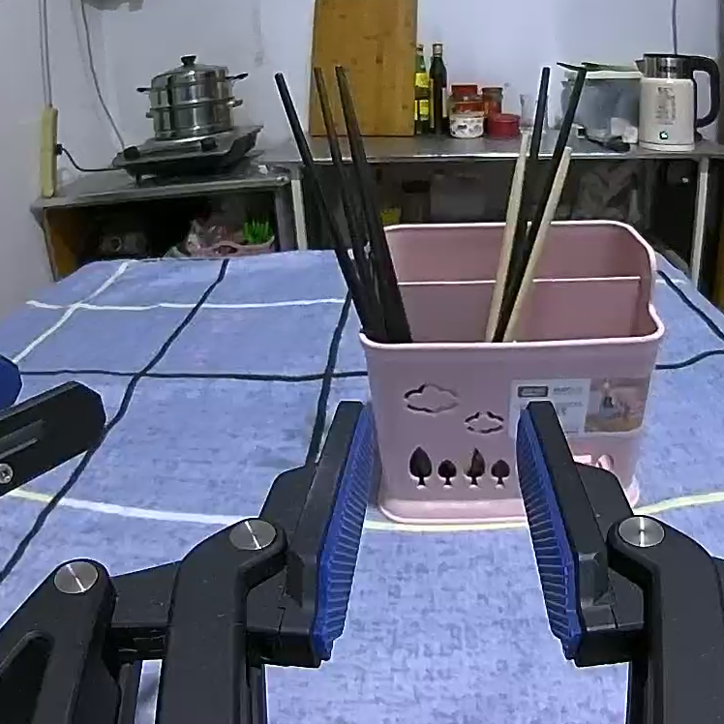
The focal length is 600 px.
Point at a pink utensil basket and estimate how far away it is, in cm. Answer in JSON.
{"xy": [446, 393], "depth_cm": 28.1}
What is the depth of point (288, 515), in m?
0.084
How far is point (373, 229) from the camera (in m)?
0.300
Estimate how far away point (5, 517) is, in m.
0.279
